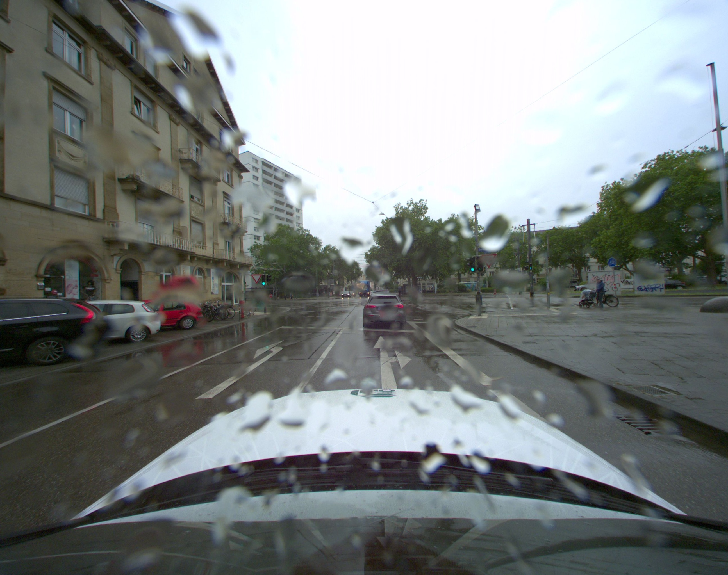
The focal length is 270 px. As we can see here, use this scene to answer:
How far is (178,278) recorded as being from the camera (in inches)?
789

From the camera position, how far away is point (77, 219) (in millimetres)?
13268

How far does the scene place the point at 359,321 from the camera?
415 inches

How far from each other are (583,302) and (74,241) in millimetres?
27499

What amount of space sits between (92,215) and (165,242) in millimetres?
3897

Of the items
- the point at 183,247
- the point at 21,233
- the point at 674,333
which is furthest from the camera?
the point at 183,247

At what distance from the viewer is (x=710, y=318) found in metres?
8.46

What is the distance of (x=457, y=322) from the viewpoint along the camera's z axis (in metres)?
11.4

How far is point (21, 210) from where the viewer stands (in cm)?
1119

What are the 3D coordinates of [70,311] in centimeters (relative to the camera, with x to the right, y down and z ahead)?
(-785, 66, 718)

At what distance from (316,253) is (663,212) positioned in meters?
68.4

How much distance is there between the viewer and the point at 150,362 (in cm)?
981

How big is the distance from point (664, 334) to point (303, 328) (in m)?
11.5

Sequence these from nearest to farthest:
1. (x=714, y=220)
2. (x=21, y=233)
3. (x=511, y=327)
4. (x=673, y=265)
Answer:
(x=511, y=327)
(x=21, y=233)
(x=714, y=220)
(x=673, y=265)

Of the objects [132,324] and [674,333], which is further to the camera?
[132,324]

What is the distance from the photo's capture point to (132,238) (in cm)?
1533

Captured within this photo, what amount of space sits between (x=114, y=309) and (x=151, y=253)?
39.7 feet

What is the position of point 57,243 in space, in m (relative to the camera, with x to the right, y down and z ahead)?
(-14.17, -1.89, 12.38)

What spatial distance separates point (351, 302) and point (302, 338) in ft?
8.01

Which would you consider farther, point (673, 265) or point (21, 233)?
point (673, 265)

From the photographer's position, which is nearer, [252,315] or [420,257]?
[252,315]

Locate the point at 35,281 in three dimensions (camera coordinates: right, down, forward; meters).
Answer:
(-14.10, -0.19, 11.51)

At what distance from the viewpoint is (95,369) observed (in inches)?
351
